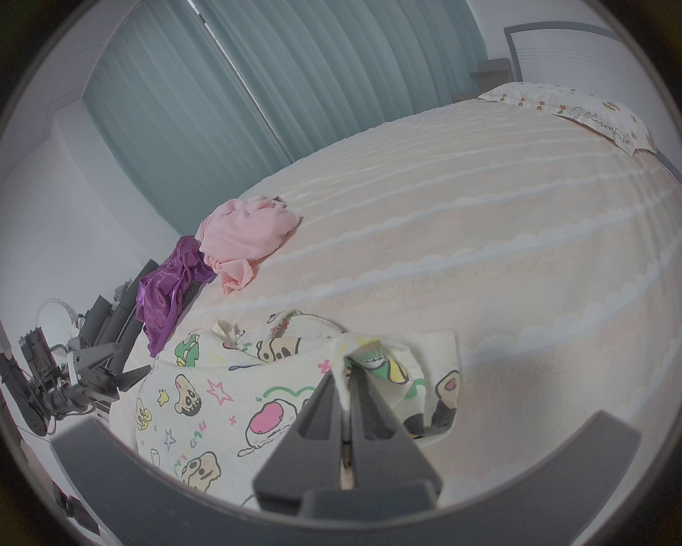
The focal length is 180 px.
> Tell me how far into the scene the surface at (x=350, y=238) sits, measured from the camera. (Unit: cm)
22.2 centimetres
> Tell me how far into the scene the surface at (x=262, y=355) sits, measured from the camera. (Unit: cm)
12.0 centimetres
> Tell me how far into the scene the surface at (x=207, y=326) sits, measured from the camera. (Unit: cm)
24.5 centimetres
